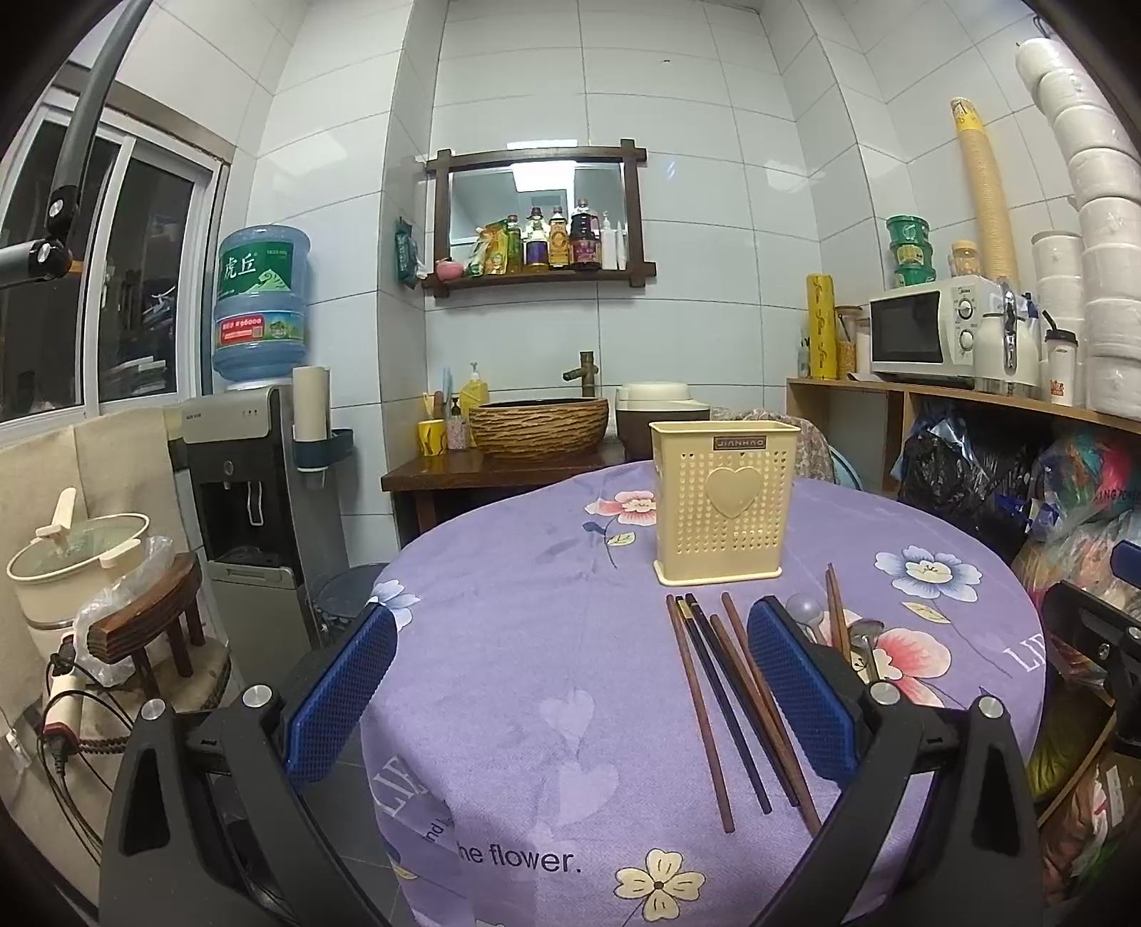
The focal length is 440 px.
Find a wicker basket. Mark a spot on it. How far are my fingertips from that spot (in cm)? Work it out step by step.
Where the fingertips would meet: at (571, 592), depth ≈ 13.1 cm
Wicker basket: at (544, 426), depth ≈ 103.9 cm
Ahead = object depth − fingertip depth = 103.9 − 13.1 = 90.8 cm
Right of the fingertips ≈ -6.5 cm
Down from the fingertips ≈ -15.8 cm
Straight-line distance = √(ahead² + right² + down²) = √(90.8² + (-6.5)² + (-15.8)²) = 92.4 cm
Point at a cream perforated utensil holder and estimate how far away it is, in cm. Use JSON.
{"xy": [722, 474], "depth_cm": 38.6}
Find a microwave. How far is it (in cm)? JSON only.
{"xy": [925, 326], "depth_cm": 79.2}
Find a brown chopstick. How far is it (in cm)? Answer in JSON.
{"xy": [675, 616], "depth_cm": 35.8}
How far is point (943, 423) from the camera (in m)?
0.732
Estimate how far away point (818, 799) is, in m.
0.155
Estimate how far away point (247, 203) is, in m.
0.876
